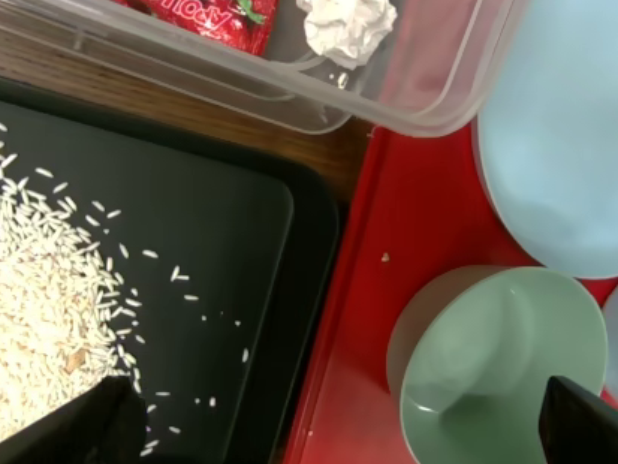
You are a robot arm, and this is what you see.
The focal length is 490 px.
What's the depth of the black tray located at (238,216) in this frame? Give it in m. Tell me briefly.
The distance from the camera to the black tray located at (238,216) is 0.227m.

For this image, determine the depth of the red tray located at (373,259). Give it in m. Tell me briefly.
The distance from the camera to the red tray located at (373,259) is 0.248m.

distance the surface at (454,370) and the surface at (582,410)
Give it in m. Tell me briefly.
The surface at (582,410) lies at a distance from the surface at (454,370) of about 0.207m.

